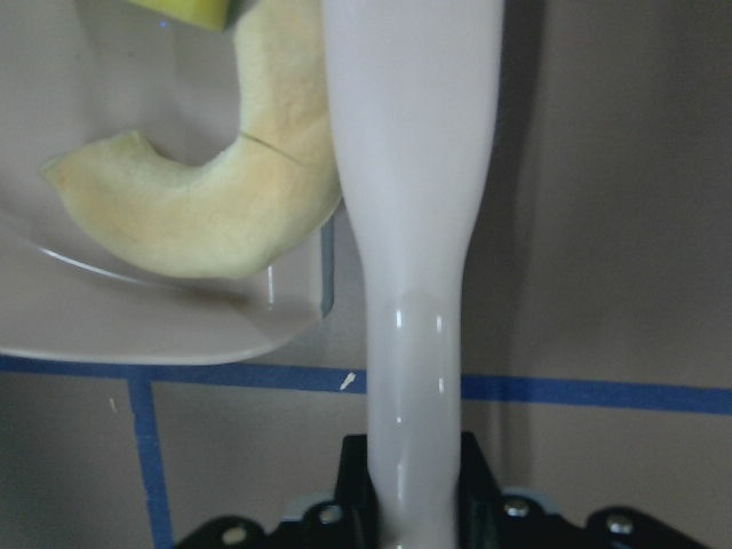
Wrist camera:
1. How much distance separates the camera from pixel <651, 188> (centimeters)?
Roughly 16.0 cm.
2. How much distance separates the camera from pixel <101, 495> (centimeters)?
Roughly 22.8 cm.
3. How much distance separates the camera from pixel <507, 259> (centimeters)?
Roughly 17.3 cm.
4. How much distance separates the camera from pixel <673, 65> (centimeters)?
Roughly 14.9 cm.
5. How much distance separates the camera from pixel <162, 286> (centimeters)?
Roughly 18.9 cm.
6. How much distance separates the camera from pixel <462, 187> (centimeters)?
Roughly 12.3 cm.
